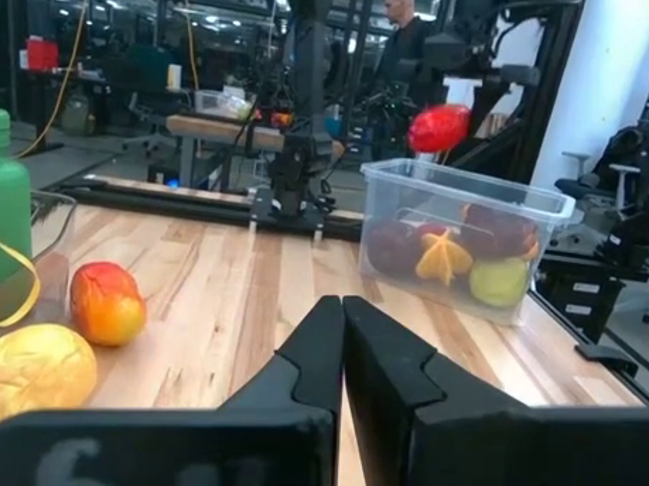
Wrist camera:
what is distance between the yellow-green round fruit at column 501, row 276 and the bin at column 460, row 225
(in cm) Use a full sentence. The Euclidean distance from the yellow-green round fruit at column 501, row 276 to the bin at column 460, row 225 measures 7.8 centimetres.
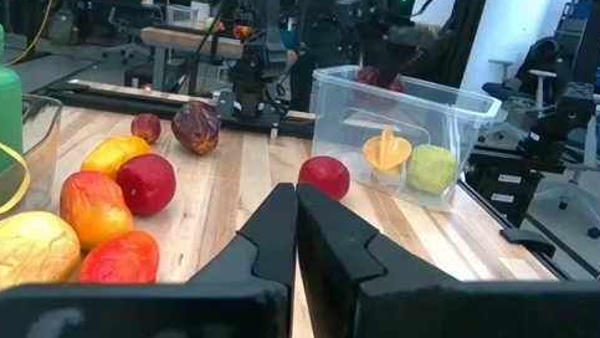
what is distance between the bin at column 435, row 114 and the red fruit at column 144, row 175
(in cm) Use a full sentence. The Euclidean distance from the bin at column 435, row 114 to the red fruit at column 144, row 175 measures 36.9 centimetres.
